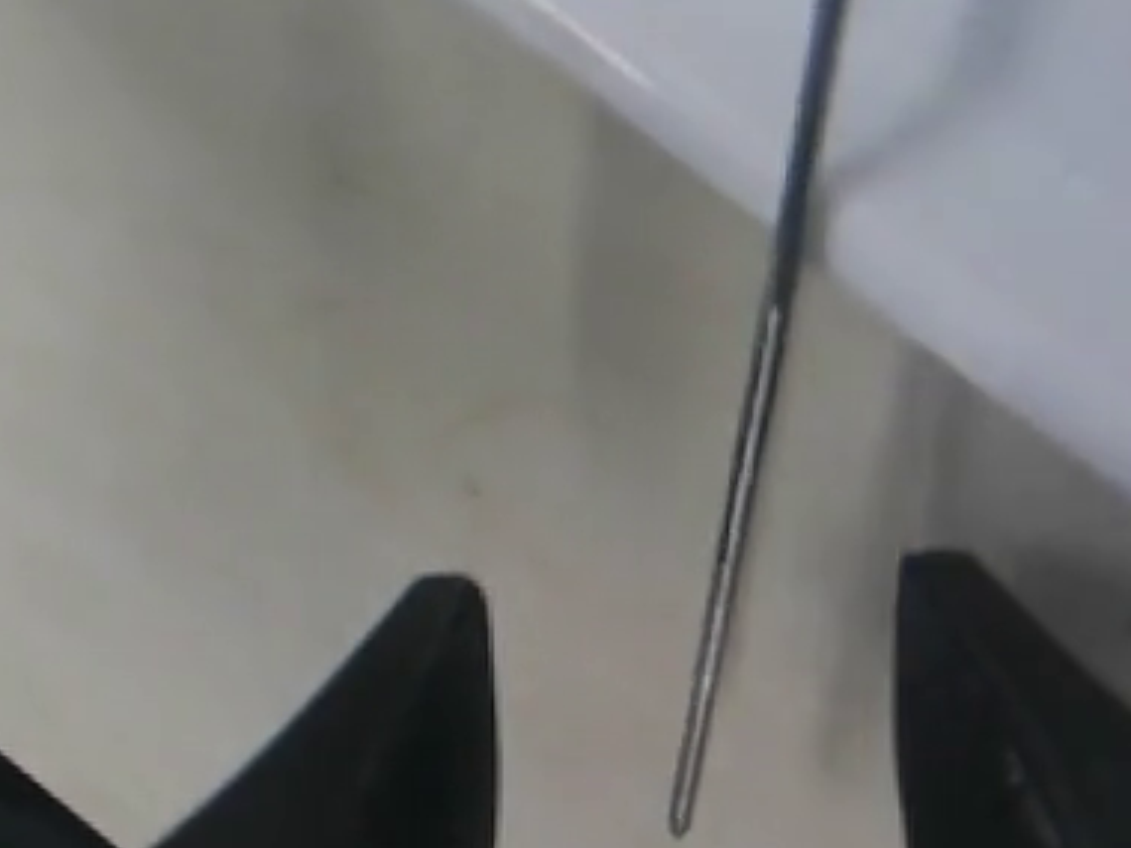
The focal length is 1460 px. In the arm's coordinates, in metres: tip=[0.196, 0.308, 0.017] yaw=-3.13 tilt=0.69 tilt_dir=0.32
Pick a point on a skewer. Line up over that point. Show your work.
Skewer: at (772, 313)
Where the gripper would land: (832, 558)
Offset right in the picture ≈ -0.009 m
Offset up in the picture ≈ 0.022 m
Picture right, in the arm's axes = (cos(yaw), sin(yaw)) = (cos(-3.13), sin(-3.13)) = (-1.000, -0.012)
Picture up, in the arm's axes = (-sin(yaw), cos(yaw)) = (0.012, -1.000)
Move = offset right × picture right + offset up × picture up = -0.009 × (-1.000, -0.012) + 0.022 × (0.012, -1.000) = (0.009, -0.022) m
New position = tip + move = (0.196, 0.308) + (0.009, -0.022) = (0.205, 0.286) m
Distance to move = √(0.009² + (-0.022)²) = 0.024 m
Lined up before the move (within 0.02 m)? 0.024 ≥ 0.02, so no
